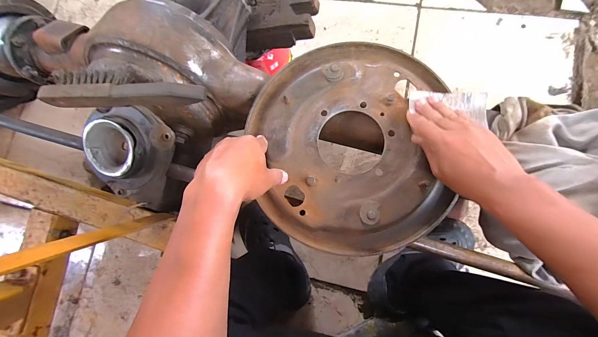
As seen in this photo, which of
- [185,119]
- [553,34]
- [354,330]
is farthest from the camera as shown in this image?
[553,34]

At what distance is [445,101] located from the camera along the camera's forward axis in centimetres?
37.5

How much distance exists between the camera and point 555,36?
69.8 centimetres

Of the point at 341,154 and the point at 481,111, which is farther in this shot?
the point at 341,154

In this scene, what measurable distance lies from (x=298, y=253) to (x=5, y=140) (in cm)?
94.0

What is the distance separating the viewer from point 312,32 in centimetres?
57.3

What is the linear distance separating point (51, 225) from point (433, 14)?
3.593 ft

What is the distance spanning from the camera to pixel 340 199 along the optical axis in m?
0.365

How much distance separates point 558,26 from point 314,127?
0.784 metres

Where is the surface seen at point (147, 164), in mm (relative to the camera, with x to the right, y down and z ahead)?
(-216, -6, 384)

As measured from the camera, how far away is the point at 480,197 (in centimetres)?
28.7

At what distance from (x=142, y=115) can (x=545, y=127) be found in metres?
0.514

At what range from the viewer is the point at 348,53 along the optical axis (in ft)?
1.352

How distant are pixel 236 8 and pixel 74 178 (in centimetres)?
70.3

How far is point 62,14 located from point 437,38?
1136mm

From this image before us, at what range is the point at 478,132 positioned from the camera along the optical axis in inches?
11.77

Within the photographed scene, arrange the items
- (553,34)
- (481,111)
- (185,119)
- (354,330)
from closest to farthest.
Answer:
1. (481,111)
2. (185,119)
3. (354,330)
4. (553,34)

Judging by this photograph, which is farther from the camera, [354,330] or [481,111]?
[354,330]

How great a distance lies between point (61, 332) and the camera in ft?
2.329

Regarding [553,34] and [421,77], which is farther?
[553,34]

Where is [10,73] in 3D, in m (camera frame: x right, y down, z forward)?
(-0.556, -0.184, 0.520)

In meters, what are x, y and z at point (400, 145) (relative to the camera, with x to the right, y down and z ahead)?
(0.140, -0.031, 0.370)

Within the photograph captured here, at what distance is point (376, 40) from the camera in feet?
2.493
